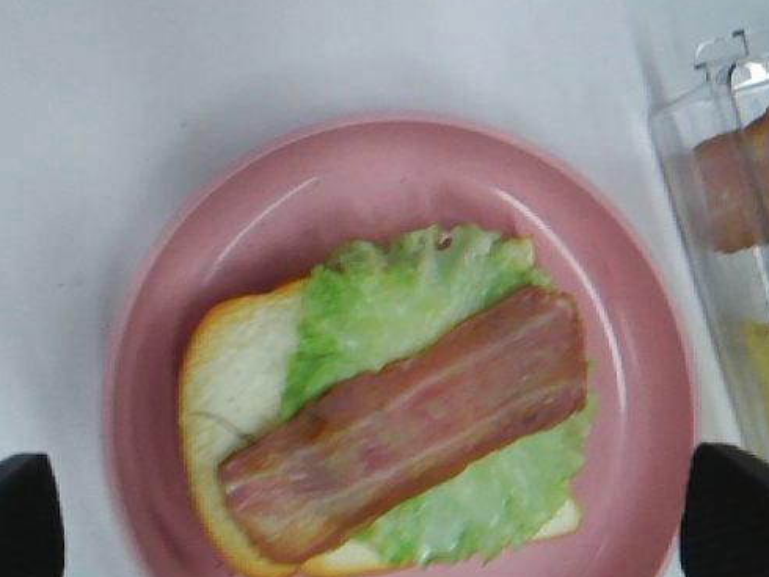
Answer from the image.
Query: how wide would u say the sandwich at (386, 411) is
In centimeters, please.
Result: I'd say 13.8 centimeters.
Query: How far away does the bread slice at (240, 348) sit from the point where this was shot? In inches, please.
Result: The bread slice at (240, 348) sits about 9.7 inches away.
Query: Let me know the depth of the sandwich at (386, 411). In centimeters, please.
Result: The camera is 25.2 centimeters from the sandwich at (386, 411).
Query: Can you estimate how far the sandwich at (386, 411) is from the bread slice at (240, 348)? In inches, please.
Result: I get 2.0 inches.
